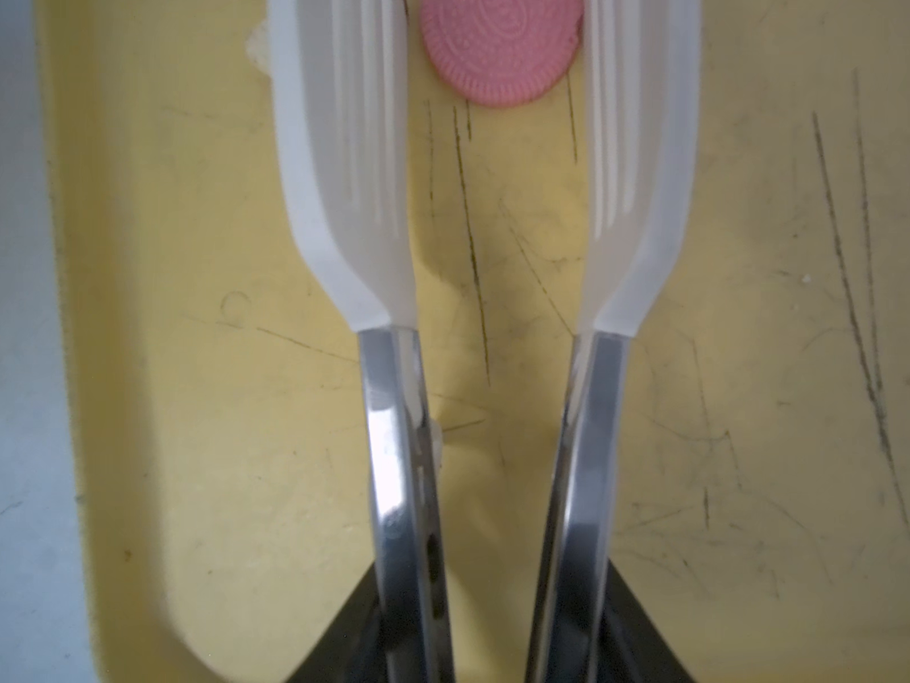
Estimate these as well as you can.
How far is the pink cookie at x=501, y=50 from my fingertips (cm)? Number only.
12.3

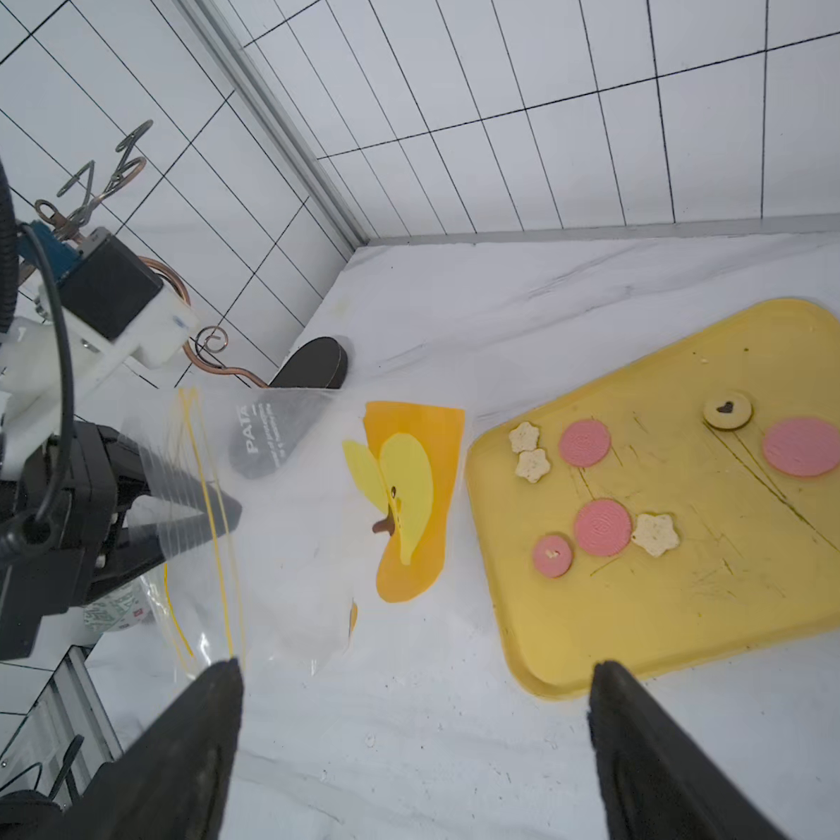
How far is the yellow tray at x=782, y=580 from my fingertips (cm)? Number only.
31.2

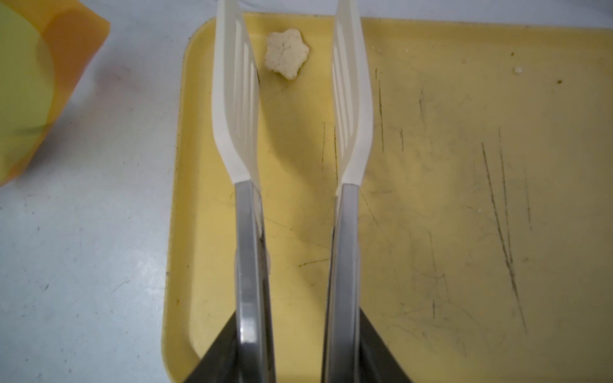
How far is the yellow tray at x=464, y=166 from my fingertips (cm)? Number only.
13.7

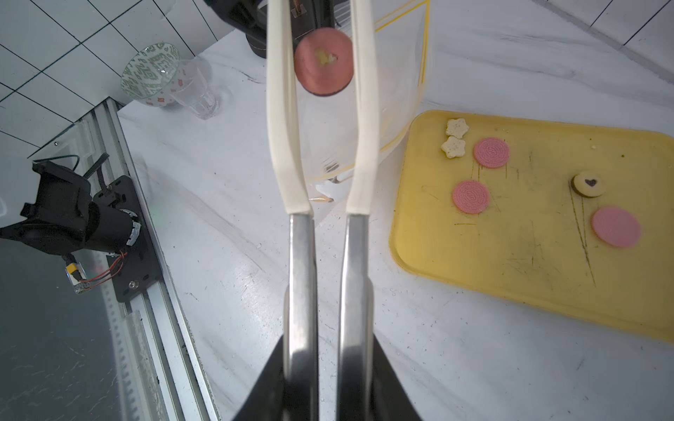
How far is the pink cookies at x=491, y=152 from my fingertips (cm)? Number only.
33.2

